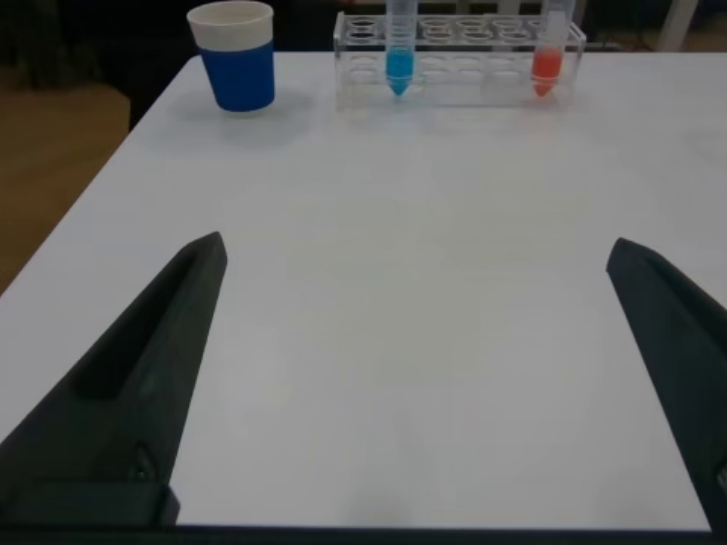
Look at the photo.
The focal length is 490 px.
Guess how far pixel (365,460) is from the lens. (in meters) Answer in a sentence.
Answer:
The z-distance from the camera to pixel (365,460) is 0.233 meters.
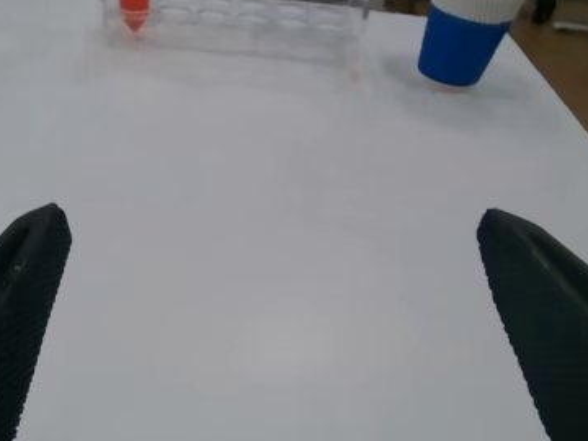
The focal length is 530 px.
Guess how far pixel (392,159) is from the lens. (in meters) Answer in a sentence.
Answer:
The z-distance from the camera to pixel (392,159) is 0.418 meters.
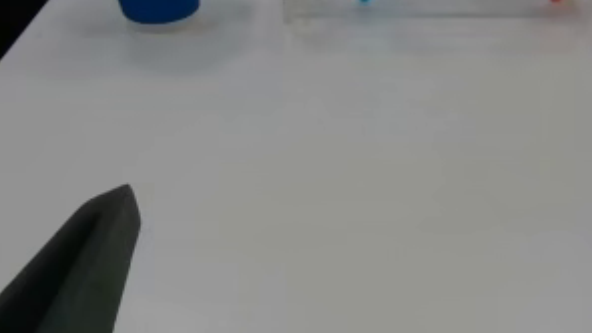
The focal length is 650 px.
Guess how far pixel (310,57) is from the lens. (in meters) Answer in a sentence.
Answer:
The z-distance from the camera to pixel (310,57) is 0.467 meters.
